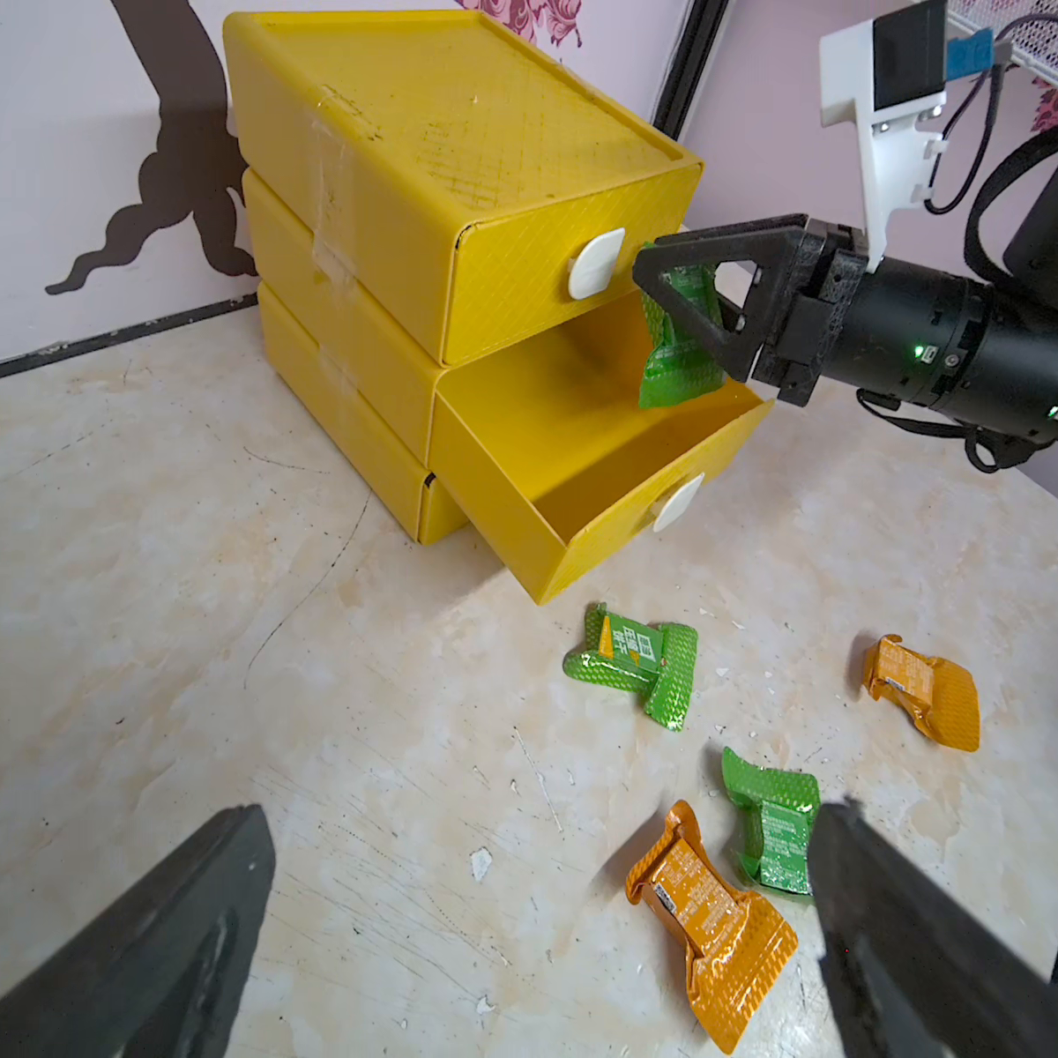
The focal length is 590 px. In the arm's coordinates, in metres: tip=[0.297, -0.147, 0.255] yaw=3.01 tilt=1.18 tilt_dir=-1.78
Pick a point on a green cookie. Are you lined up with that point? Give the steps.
Green cookie: pixel (677, 356)
Spot straight below the gripper: (428, 970)
Error right in the picture ≈ 0.095 m
Error up in the picture ≈ 0.235 m
Picture right, in the arm's axes = (cos(yaw), sin(yaw)) = (cos(3.01), sin(3.01)) = (-0.991, 0.131)
Picture up, in the arm's axes = (-sin(yaw), cos(yaw)) = (-0.131, -0.991)
Move = error right × picture right + error up × picture up = 0.095 × (-0.991, 0.131) + 0.235 × (-0.131, -0.991) = (-0.125, -0.220) m
New position = tip + move = (0.297, -0.147) + (-0.125, -0.220) = (0.172, -0.367) m
Distance to move = √((-0.125)² + (-0.220)²) = 0.253 m
Lined up (within 0.02 m)? 0.253 ≥ 0.02, so no
